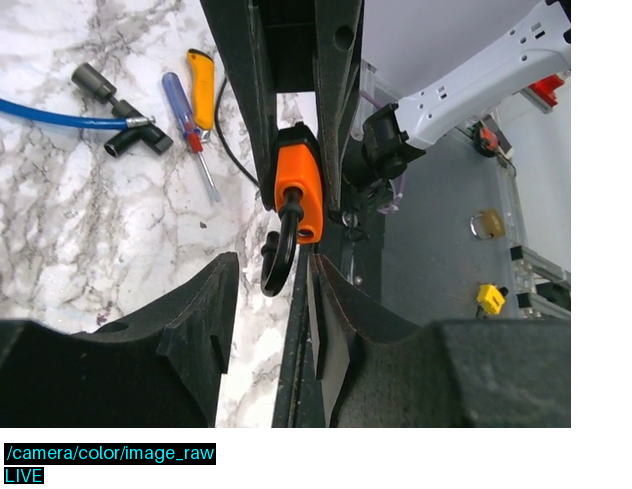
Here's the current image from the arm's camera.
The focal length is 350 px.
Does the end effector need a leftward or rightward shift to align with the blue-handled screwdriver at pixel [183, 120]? Left.
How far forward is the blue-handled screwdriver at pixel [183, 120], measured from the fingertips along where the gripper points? 30.8 cm.
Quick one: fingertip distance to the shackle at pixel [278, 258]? 1.9 cm.
